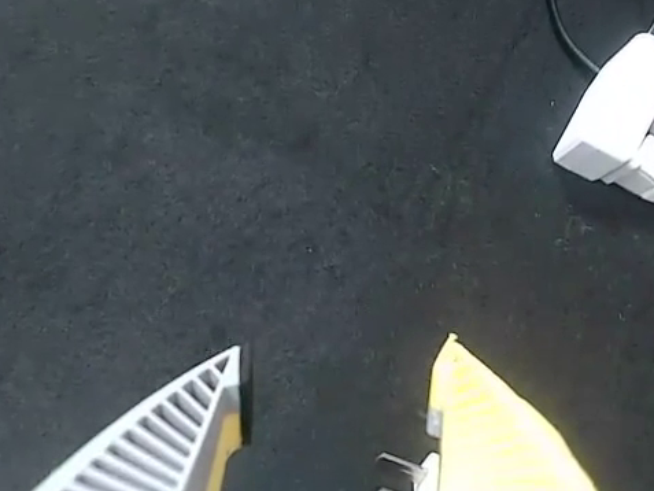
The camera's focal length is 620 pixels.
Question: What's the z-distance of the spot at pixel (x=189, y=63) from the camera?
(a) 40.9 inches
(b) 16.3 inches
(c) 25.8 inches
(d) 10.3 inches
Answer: (d) 10.3 inches

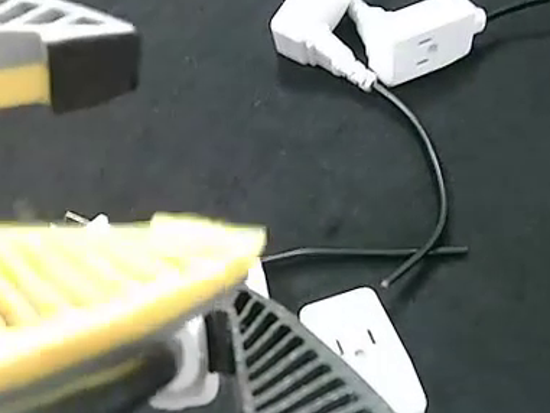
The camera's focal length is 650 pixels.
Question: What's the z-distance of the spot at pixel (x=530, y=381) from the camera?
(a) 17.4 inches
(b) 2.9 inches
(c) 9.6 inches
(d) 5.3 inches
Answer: (c) 9.6 inches

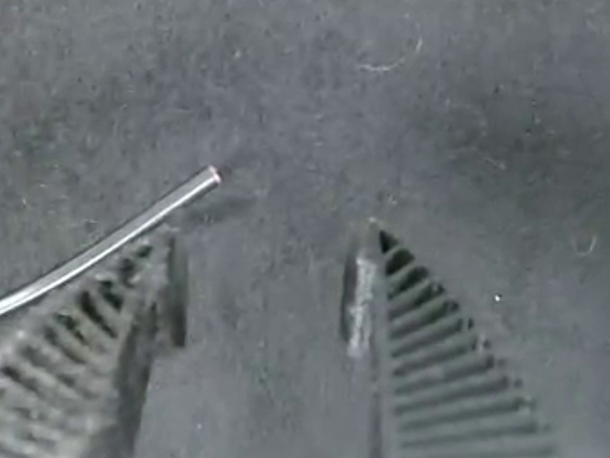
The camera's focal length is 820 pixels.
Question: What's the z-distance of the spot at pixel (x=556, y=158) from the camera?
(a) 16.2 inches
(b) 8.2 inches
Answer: (b) 8.2 inches

